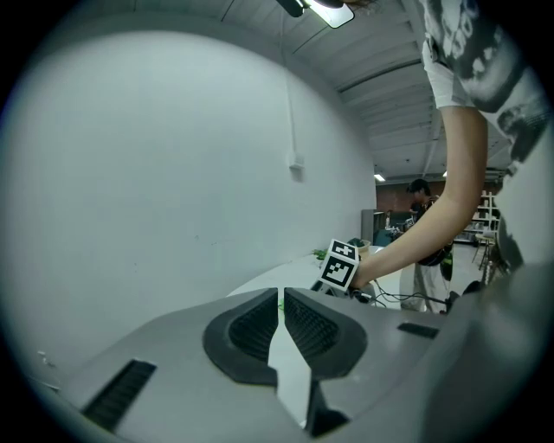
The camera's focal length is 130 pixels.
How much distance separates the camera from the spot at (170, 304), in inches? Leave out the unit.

14.9

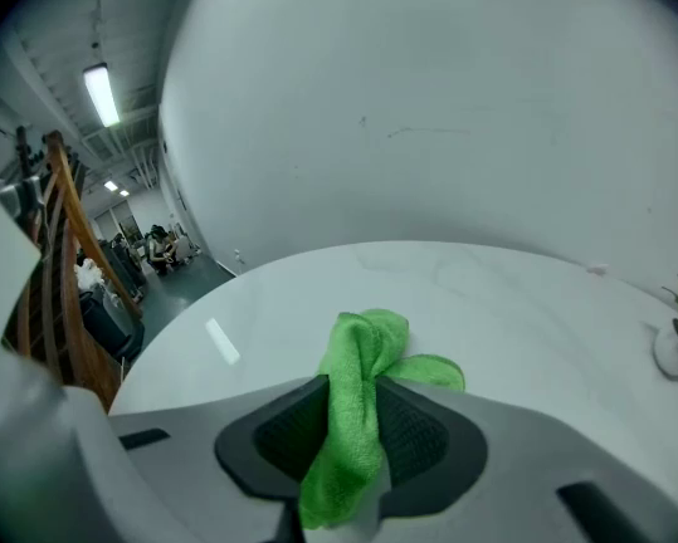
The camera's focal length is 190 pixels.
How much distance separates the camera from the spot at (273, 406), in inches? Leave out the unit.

2.6

